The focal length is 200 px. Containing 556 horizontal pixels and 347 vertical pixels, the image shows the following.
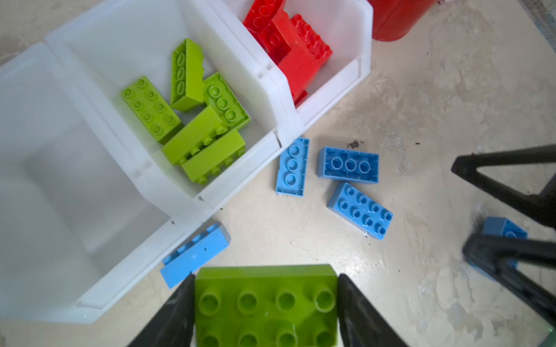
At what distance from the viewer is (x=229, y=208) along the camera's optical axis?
22.8 centimetres

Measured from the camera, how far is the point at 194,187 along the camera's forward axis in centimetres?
19.6

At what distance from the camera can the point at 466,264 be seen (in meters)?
0.27

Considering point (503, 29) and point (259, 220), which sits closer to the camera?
point (259, 220)

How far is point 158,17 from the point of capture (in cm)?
18.4

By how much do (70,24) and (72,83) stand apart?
0.155 ft

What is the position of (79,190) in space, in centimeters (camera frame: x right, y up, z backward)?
(-21.0, -1.7, -20.3)

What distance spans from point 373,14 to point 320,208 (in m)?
0.23

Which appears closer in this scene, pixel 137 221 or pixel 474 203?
pixel 137 221

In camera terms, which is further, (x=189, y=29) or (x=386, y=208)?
(x=386, y=208)

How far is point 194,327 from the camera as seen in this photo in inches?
3.16

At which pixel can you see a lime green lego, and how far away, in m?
(266, 308), 0.087 m

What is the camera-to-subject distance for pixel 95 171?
20.7cm

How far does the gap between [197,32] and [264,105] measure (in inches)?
4.06

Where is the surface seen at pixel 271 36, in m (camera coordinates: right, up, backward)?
(-0.007, 0.137, -0.212)

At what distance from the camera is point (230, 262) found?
0.22m

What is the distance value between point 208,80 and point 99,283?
8.12 inches

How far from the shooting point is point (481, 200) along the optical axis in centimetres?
27.9
